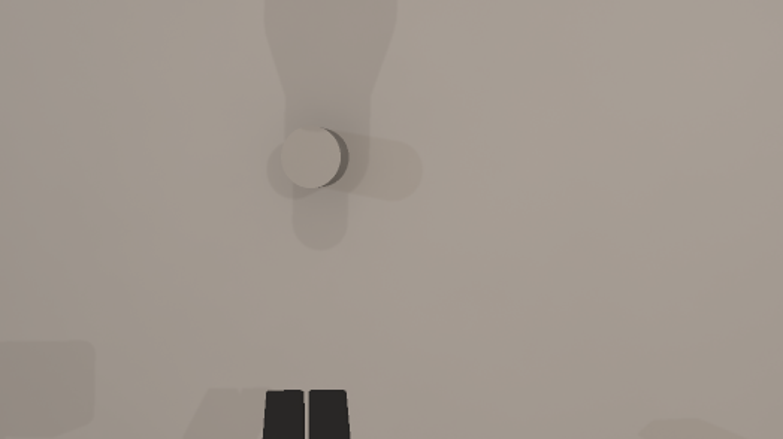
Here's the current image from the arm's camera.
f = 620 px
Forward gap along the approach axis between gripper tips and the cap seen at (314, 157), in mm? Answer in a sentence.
In the pointing direction, the distance still to close between the jaws and the cap seen at (314, 157) is 74 millimeters.
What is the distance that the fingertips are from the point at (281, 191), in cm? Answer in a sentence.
The point at (281, 191) is located 9.4 centimeters from the end effector's fingertips.
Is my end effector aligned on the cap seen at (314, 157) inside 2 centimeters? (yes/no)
no
